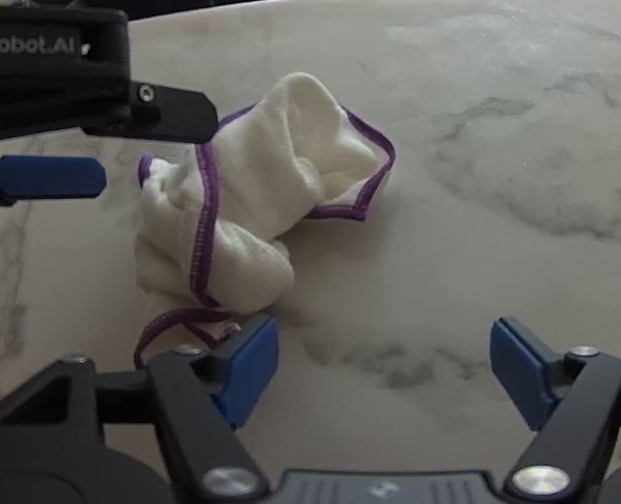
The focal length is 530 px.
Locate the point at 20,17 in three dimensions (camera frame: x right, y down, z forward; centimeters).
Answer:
(-6.4, -4.7, 9.3)

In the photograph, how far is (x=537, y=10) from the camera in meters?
0.332

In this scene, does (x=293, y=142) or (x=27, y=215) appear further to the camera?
(x=27, y=215)

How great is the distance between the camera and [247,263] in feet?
0.647

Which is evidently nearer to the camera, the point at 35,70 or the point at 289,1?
the point at 35,70

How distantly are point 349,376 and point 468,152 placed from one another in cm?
13.2

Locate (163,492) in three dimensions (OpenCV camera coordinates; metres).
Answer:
(-0.018, 0.029, 0.057)

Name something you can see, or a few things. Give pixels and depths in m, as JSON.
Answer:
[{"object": "marble table", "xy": [587, 121], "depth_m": 0.254}, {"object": "towel", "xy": [243, 207], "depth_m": 0.209}]

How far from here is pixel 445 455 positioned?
17.2cm

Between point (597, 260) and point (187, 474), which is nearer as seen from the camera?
point (187, 474)

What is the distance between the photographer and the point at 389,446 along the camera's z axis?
0.178 m

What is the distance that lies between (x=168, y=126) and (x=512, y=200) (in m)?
0.160

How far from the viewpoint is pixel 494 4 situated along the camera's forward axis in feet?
1.131

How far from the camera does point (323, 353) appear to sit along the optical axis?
0.680ft

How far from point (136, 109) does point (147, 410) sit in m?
0.086

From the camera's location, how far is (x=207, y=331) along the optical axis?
0.209 meters

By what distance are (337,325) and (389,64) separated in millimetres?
187

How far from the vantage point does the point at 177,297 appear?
20.8 centimetres
